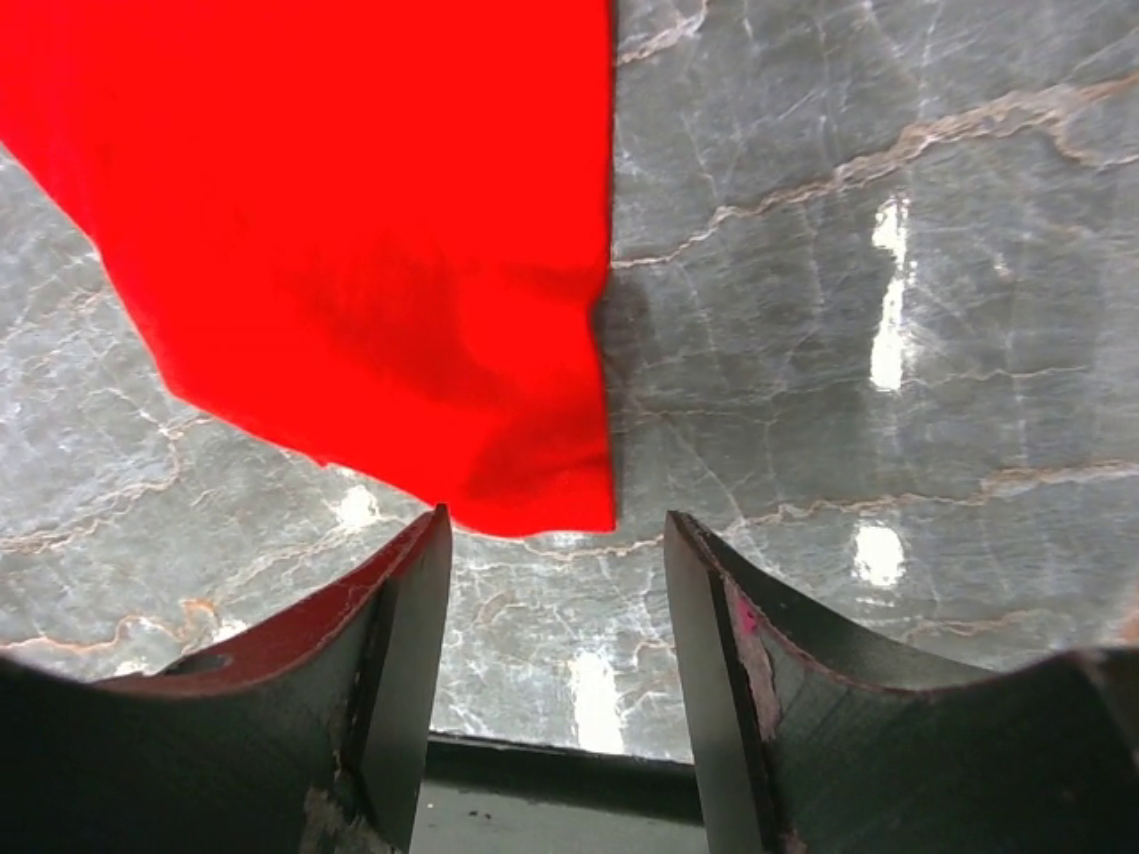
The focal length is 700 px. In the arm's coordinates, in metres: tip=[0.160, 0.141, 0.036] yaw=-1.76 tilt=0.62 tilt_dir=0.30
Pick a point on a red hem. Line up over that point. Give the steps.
Red hem: at (516, 481)
Going straight down, the gripper lands at: (587, 485)
Gap right in the picture ≈ -0.017 m
Gap up in the picture ≈ 0.000 m
Picture right, in the arm's axes = (cos(yaw), sin(yaw)) = (cos(-1.76), sin(-1.76)) = (-0.188, -0.982)
Picture up, in the arm's axes = (-sin(yaw), cos(yaw)) = (0.982, -0.188)
Move = gap right × picture right + gap up × picture up = -0.017 × (-0.188, -0.982) + 0.000 × (0.982, -0.188) = (0.003, 0.017) m
Goal = tip + move = (0.160, 0.141) + (0.003, 0.017) = (0.163, 0.158) m
Length of the move = √(0.003² + 0.017²) = 0.017 m
Already lined up (within 0.02 m)? 0.017 < 0.02, so yes
